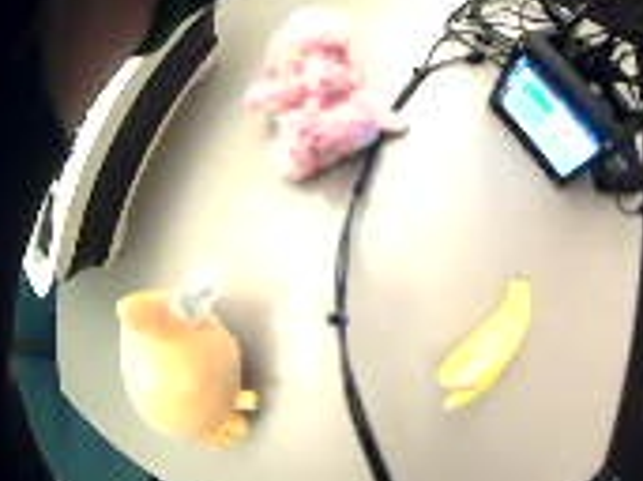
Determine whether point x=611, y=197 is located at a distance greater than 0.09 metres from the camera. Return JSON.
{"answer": true}
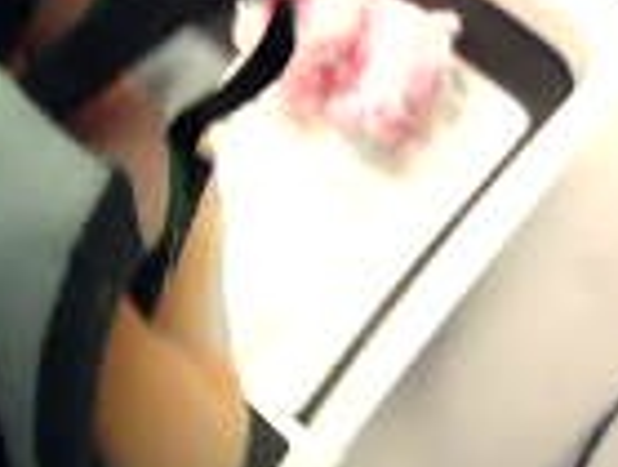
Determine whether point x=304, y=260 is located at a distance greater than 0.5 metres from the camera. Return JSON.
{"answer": false}
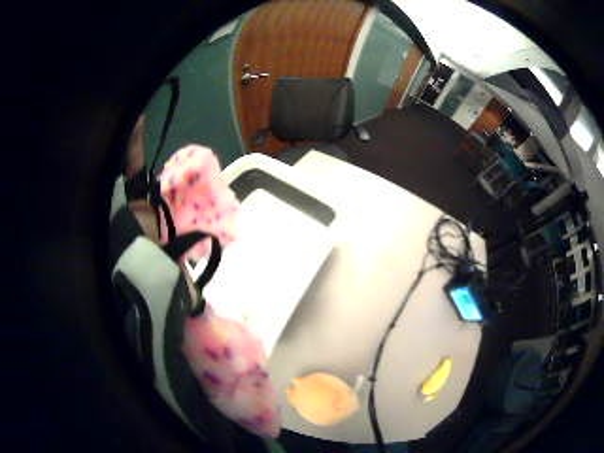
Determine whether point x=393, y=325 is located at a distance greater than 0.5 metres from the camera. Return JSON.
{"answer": false}
